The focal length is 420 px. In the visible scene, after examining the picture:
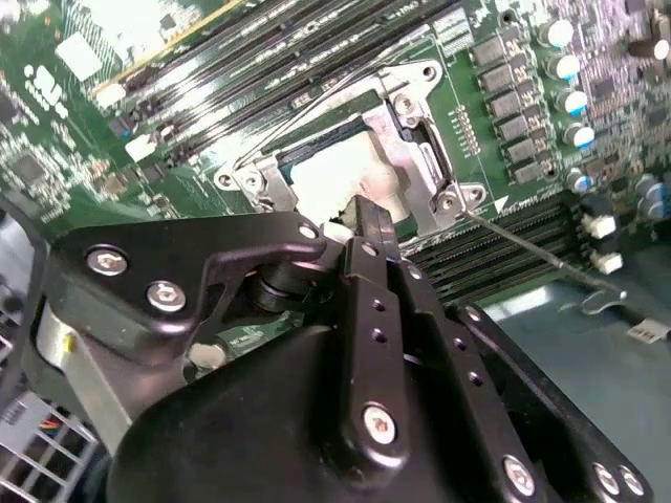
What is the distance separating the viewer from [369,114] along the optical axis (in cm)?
15.2

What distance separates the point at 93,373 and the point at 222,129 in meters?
0.121

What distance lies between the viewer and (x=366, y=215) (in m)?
0.151

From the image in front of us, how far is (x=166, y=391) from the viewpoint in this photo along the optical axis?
7.0 cm

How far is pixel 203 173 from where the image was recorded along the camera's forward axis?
7.09 inches

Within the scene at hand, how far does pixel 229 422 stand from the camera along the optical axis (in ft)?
0.203

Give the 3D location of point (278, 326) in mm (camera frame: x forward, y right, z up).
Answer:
(226, -30, -43)

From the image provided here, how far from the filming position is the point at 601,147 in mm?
172

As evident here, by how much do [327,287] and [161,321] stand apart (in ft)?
0.182

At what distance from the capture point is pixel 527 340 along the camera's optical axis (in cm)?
19.5

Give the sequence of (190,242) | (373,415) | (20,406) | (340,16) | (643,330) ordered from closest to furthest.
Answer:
(373,415), (190,242), (340,16), (643,330), (20,406)

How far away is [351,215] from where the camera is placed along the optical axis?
0.507ft

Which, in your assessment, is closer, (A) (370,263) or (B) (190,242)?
(B) (190,242)

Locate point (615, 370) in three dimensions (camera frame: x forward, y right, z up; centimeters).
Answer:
(16.4, 11.2, -4.9)

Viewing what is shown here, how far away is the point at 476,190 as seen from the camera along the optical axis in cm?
18.3

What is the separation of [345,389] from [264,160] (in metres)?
0.123

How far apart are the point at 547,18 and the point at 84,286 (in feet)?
0.552

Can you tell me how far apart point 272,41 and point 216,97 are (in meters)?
0.030

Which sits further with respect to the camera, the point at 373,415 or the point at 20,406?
the point at 20,406

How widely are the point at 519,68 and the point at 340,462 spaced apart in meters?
0.154

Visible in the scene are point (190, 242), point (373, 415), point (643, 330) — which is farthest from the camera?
point (643, 330)

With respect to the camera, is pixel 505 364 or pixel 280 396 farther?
pixel 505 364

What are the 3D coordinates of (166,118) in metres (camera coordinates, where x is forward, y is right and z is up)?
(0.163, -0.066, 0.051)
